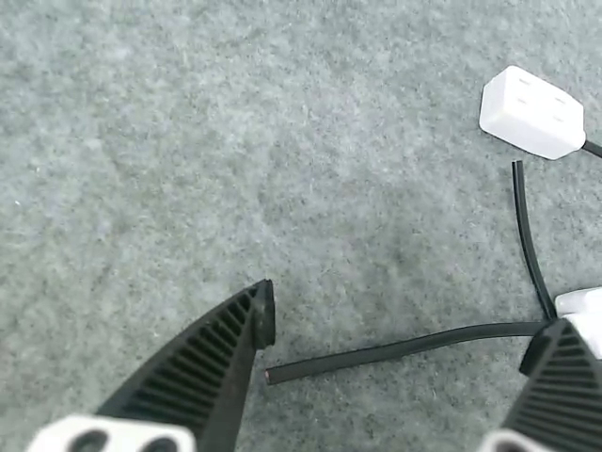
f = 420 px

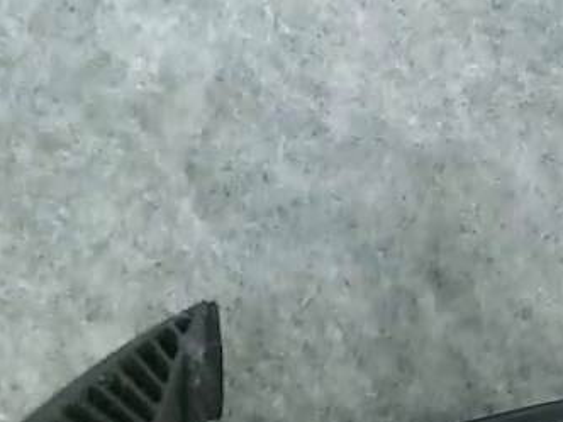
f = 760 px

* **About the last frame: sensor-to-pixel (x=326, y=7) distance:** 7.5 inches.
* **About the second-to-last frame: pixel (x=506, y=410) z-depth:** 6.6 inches.
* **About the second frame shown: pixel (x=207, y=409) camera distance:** 4.8 inches.
